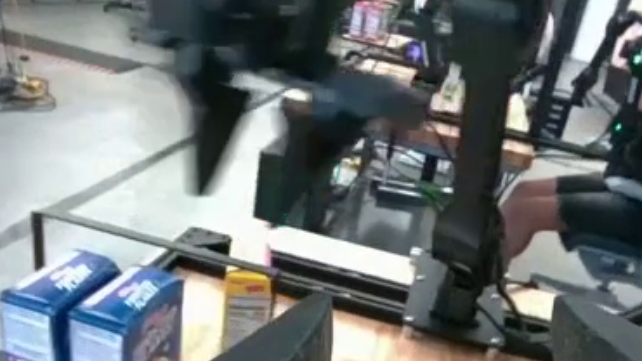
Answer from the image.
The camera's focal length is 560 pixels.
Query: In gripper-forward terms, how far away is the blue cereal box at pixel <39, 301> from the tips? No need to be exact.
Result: Around 9 in forward.
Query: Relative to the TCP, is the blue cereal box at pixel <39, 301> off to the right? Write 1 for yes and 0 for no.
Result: 0
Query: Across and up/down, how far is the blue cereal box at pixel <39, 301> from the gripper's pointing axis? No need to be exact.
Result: The gripper should go 10 in left and 5 in down.
